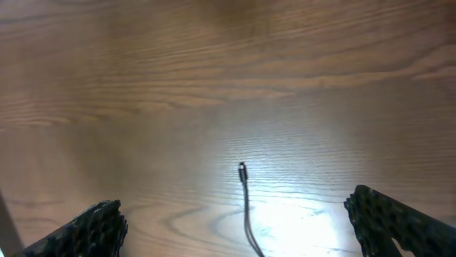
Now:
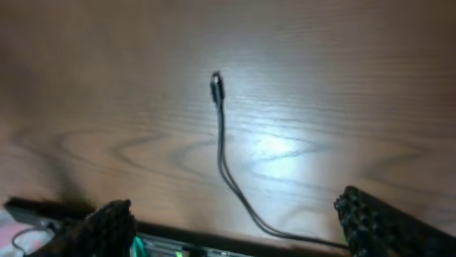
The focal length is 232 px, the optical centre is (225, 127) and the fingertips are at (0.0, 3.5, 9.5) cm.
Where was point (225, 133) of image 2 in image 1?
[249, 204]
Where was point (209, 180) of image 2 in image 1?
[238, 246]
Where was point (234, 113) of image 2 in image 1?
[254, 189]
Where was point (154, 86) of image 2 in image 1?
[200, 172]
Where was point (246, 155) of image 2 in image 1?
[265, 221]
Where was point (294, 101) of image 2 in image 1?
[294, 179]
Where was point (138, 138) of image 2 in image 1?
[185, 210]
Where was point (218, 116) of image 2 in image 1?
[244, 191]
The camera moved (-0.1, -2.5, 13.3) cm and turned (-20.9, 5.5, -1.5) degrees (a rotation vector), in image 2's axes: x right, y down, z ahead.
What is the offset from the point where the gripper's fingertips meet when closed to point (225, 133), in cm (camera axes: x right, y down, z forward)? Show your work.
Same point in image 1: (249, 204)
Lens distortion: small
Without the rotation = (249, 204) rotated by (20.9, -5.5, 1.5) degrees = (225, 117)
Shift in y = 117 − 133 = -16 px
Pixels from centre = 117 − 127 = -10 px
Depth = (focal length × move down − pixels from centre × move ahead) ÷ shift = (232 × (-2.5) − (-10) × 13.3) ÷ (-16) = (-580 − (-133)) ÷ (-16) = -447 ÷ (-16) = 27.9 cm
Right of the camera = (x − centre x) × depth ÷ focal length = (225 − 225) × 27.9 ÷ 232 = 0.0 cm
Down from the camera = (y − centre y) × depth ÷ focal length = (133 − 127) × 27.9 ÷ 232 = 0.7 cm
Offset = (right, down, depth) − fingertips = (0.0, 0.7, 27.9) − (0.0, 3.5, 9.5) = (0.0, -2.8, 18.4) cm
Would the fingertips close on that exact spot? no
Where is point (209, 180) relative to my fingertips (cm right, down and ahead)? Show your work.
Same point in image 1: (238, 246)
Lens distortion: small
Without the rotation = (238, 246) rotated by (20.9, -5.5, 1.5) degrees = (214, 152)
Shift in y = 152 − 180 = -28 px
Pixels from centre = 152 − 127 = 25 px
Depth = (focal length × move down − pixels from centre × move ahead) ÷ shift = (232 × (-2.5) − 25 × 13.3) ÷ (-28) = (-580 − 332.5) ÷ (-28) = -912.5 ÷ (-28) = 32.6 cm
Right of the camera = (x − centre x) × depth ÷ focal length = (209 − 225) × 32.6 ÷ 232 = -2.2 cm
Down from the camera = (y − centre y) × depth ÷ focal length = (180 − 127) × 32.6 ÷ 232 = 7.4 cm
Offset = (right, down, depth) − fingertips = (-2.2, 7.4, 32.6) − (0.0, 3.5, 9.5) = (-2.2, 3.9, 23.1) cm
Would the fingertips close on that exact spot? no
